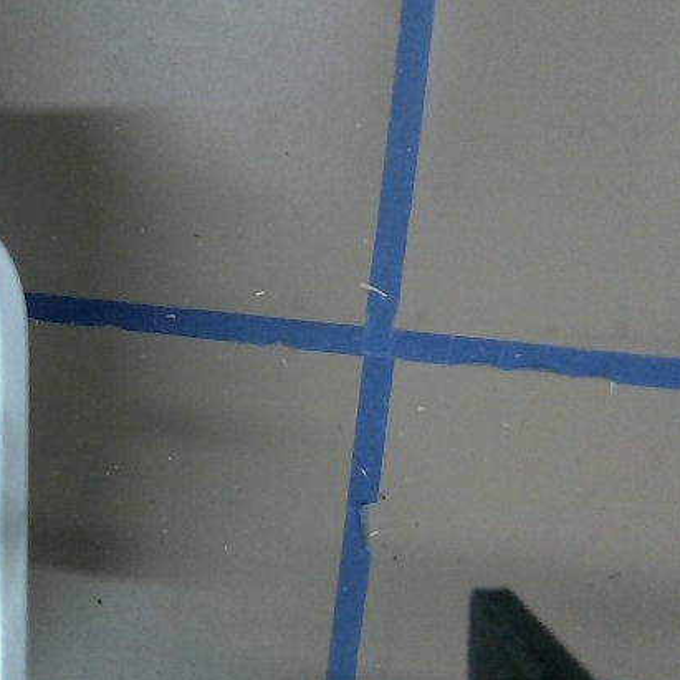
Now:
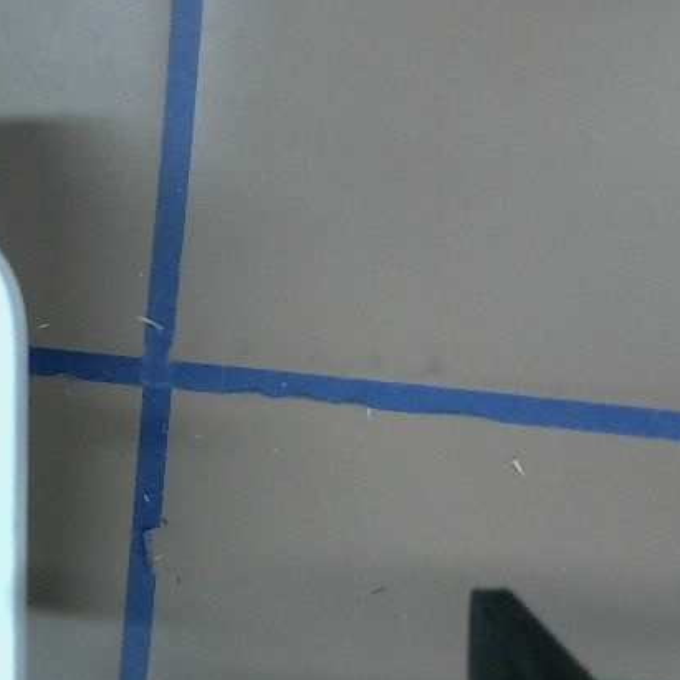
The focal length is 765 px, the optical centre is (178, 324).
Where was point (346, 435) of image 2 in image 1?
[586, 411]
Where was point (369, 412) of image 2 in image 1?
[613, 387]
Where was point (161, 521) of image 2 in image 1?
[378, 497]
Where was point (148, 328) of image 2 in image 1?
[371, 295]
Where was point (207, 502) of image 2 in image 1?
[429, 478]
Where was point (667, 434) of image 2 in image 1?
out of view
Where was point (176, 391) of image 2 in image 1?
[399, 361]
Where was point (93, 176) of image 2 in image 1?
[317, 136]
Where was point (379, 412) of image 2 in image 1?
[624, 387]
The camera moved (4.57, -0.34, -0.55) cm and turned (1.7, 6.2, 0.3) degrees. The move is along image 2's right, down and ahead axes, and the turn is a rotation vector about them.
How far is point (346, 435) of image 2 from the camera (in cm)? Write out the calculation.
Same point in image 1: (586, 411)
Lens distortion: small
Corrected for the turn = (586, 411) rotated by (-1.7, -6.2, -0.3) degrees = (487, 427)
Disparity in x = 487 - 346 = 141 px
Pixels from centre = 487 - 178 = 309 px
Depth = (focal length * move right - pixels from centre * move ahead) / disparity = (765 * 4.57 - 309 * (-0.55)) / 141 = (3496.05 - (-169.95)) / 141 = 3666 / 141 = 26.0 cm
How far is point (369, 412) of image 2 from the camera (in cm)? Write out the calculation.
Same point in image 1: (613, 387)
Lens distortion: small
Corrected for the turn = (613, 387) rotated by (-1.7, -6.2, -0.3) degrees = (511, 404)
Disparity in x = 511 - 369 = 142 px
Pixels from centre = 511 - 178 = 333 px
Depth = (focal length * move right - pixels from centre * move ahead) / disparity = (765 * 4.57 - 333 * (-0.55)) / 142 = (3496.05 - (-183.15)) / 142 = 3679.2 / 142 = 25.9 cm
